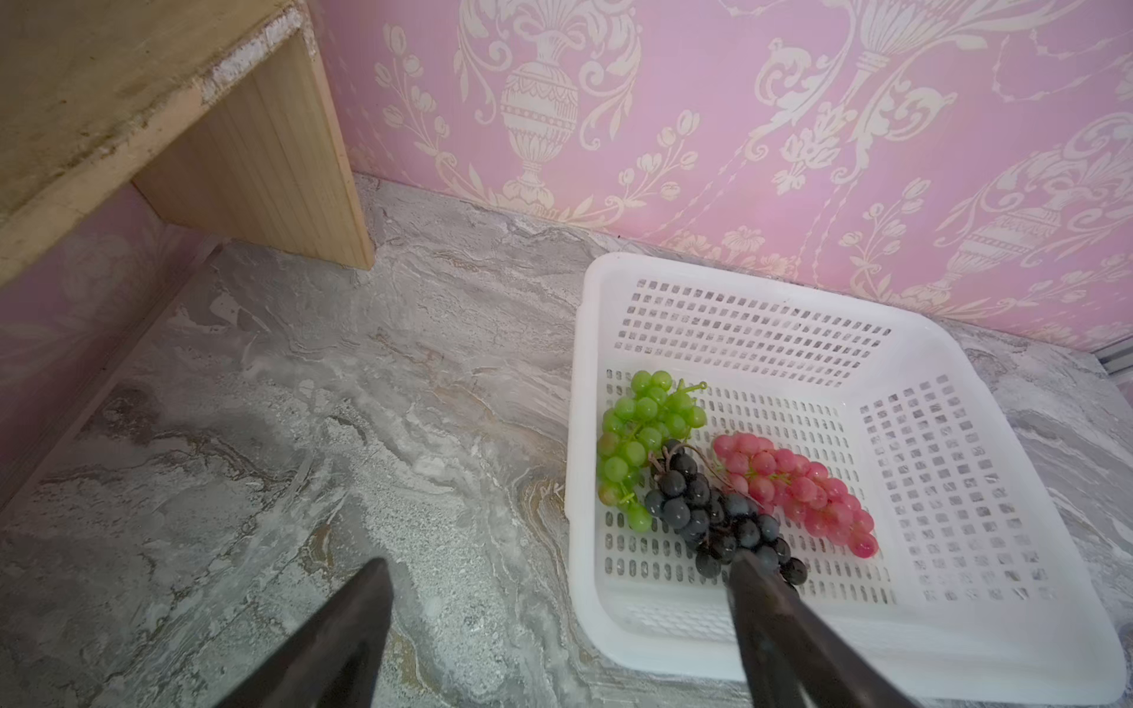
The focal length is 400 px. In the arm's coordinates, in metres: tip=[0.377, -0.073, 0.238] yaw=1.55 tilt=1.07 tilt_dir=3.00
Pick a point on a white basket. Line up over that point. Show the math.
White basket: at (969, 610)
Where the gripper would land: (492, 612)
Gap right in the image: about 0.355 m
Gap up in the image: about -0.001 m
Image right, in the arm's axes = (cos(yaw), sin(yaw)) = (cos(1.55), sin(1.55)) = (0.021, 1.000)
Image up, in the arm's axes = (-sin(yaw), cos(yaw)) = (-1.000, 0.021)
Move = gap right * image right + gap up * image up = 0.355 * (0.021, 1.000) + (-0.001) * (-1.000, 0.021) = (0.008, 0.355) m
Goal = tip + move = (0.377, -0.073) + (0.008, 0.355) = (0.385, 0.282) m
Length of the move = sqrt(0.008^2 + 0.355^2) = 0.355 m
Lined up before moving (within 0.02 m)? 0.355 >= 0.02, so no
